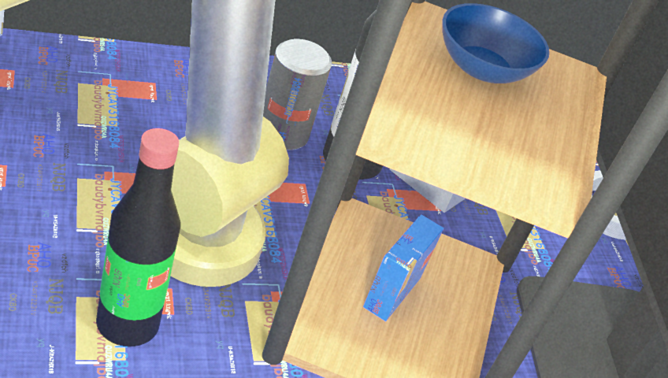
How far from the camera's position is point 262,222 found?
1.031 m

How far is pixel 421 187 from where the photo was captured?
3.856 feet

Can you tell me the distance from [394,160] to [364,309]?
0.284 meters

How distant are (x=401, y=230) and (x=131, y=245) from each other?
0.377 m

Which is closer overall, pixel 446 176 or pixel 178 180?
pixel 446 176

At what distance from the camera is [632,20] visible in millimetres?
894

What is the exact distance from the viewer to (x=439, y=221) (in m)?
1.155

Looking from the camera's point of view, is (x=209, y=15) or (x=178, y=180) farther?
(x=178, y=180)

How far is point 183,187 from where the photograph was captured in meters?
0.926

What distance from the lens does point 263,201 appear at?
1.104m

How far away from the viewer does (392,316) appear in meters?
1.011

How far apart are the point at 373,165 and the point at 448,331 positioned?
0.242 m

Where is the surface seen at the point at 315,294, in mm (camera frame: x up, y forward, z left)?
(-109, 1005, 19)

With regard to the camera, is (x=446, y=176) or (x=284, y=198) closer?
(x=446, y=176)

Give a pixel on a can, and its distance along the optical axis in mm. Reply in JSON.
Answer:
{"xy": [296, 90], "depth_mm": 1112}

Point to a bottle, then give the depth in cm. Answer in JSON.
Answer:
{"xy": [141, 246], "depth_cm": 82.4}

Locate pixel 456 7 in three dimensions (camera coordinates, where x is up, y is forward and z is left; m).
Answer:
(0.165, 0.888, -0.111)

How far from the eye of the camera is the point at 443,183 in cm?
76.5

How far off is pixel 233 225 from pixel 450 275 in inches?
10.09
